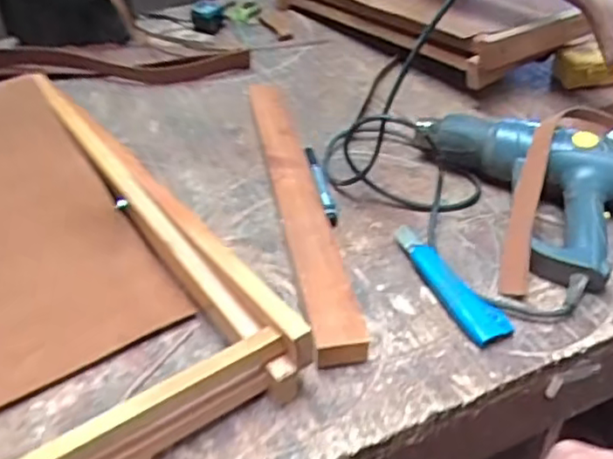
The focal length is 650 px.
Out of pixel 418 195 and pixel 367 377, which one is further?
pixel 418 195

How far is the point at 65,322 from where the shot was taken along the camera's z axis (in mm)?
630

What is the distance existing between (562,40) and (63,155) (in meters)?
0.706

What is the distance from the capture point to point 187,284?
641 mm

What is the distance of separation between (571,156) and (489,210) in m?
0.103

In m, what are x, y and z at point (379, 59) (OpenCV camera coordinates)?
(0.113, -0.264, 1.007)

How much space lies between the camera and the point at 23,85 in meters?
0.891

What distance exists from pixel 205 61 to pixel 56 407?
0.704 metres

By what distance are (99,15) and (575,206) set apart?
0.868 m

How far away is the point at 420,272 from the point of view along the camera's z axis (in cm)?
66.2

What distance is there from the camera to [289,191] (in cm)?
73.9

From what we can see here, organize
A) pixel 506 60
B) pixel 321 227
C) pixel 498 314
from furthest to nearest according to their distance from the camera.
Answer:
pixel 506 60, pixel 321 227, pixel 498 314

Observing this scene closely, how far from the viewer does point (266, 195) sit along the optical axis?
2.531 feet

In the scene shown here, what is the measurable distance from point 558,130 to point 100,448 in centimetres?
56.4

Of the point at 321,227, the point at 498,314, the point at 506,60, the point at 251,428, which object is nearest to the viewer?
the point at 251,428

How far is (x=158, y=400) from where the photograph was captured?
0.488 m

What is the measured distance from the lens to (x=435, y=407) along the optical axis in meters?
0.547

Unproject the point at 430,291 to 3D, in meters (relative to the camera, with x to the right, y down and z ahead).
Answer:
(0.124, 0.061, 0.644)

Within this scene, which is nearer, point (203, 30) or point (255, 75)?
point (255, 75)

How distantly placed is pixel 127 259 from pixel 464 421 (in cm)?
36.5

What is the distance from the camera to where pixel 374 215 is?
739 millimetres

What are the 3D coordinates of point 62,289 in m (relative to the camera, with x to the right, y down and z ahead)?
(-0.242, 0.059, 0.643)

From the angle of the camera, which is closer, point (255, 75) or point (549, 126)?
point (549, 126)
